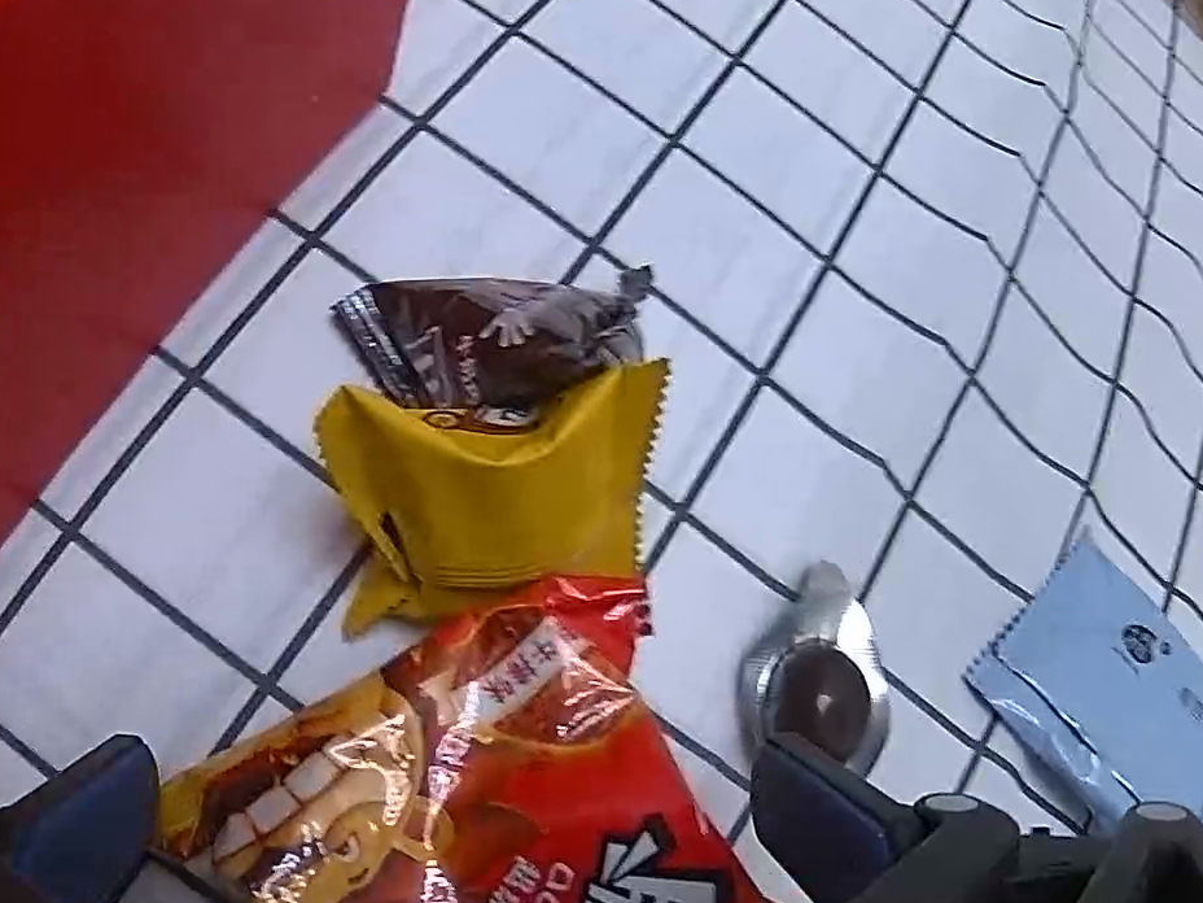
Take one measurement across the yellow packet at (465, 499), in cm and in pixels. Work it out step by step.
Actual size ≈ 4.8 cm
Endpoints: (349, 509), (641, 485)
Size in pixels = √((641 - 349)² + (509 - 485)²) = 293 px
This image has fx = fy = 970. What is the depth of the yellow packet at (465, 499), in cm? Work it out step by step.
Depth = focal length · actual size / size in pixels = 970 · 4.8 / 293 = 15.9 cm
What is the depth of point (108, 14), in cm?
9.6
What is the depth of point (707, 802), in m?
0.185
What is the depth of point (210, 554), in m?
0.178
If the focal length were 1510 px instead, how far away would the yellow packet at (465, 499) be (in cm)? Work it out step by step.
Depth = focal length · actual size / size in pixels = 1510 · 4.8 / 293 = 24.7 cm
